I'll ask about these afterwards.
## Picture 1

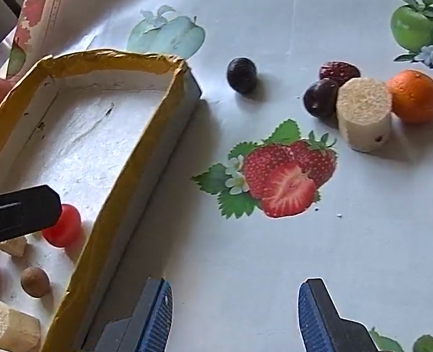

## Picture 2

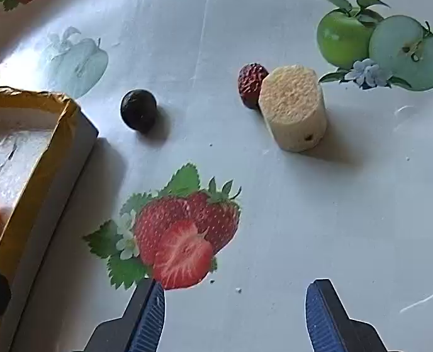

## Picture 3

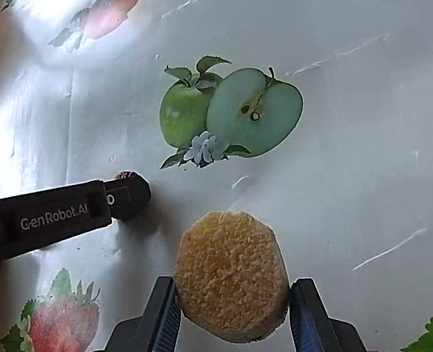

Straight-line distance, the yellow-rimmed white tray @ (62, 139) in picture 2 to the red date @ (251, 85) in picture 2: 0.120 m.
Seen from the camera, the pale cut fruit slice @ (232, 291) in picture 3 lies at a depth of 0.109 m.
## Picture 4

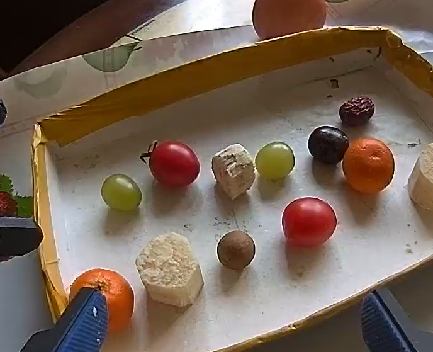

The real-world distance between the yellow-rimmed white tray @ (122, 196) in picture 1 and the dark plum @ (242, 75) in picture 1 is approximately 0.126 m.
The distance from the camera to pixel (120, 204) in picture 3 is 0.194 m.
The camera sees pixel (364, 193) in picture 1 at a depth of 0.218 m.
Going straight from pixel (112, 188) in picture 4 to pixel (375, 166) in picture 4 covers 0.167 m.
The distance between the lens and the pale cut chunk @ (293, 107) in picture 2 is 0.193 m.
